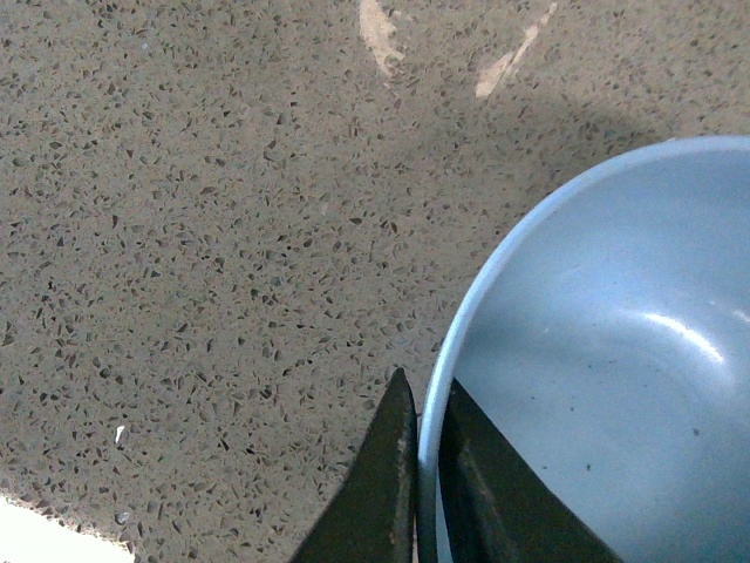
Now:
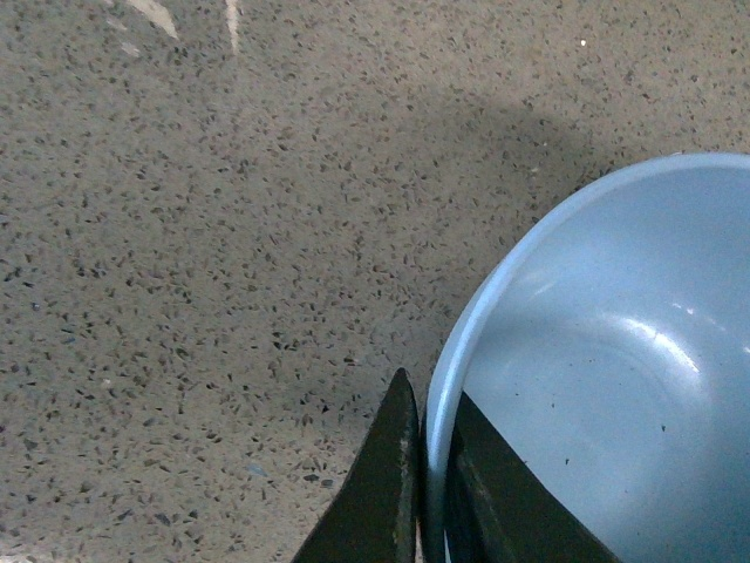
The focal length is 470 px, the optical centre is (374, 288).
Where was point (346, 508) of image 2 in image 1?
on the gripper
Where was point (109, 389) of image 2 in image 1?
hidden
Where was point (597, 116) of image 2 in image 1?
out of view
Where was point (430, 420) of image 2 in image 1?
on the gripper
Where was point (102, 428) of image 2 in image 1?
hidden
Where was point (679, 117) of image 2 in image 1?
out of view
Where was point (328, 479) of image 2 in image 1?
out of view
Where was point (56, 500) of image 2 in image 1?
out of view
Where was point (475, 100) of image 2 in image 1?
out of view
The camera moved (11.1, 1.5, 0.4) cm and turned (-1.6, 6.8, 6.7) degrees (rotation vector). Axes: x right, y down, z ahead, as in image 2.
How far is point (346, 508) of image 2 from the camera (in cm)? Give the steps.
In image 1: it moves with the camera, so can't triangulate
Estimated depth ≈ 6.3 cm
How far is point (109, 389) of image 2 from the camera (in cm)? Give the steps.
In image 1: hidden, so can't triangulate
Estimated depth ≈ 13.5 cm
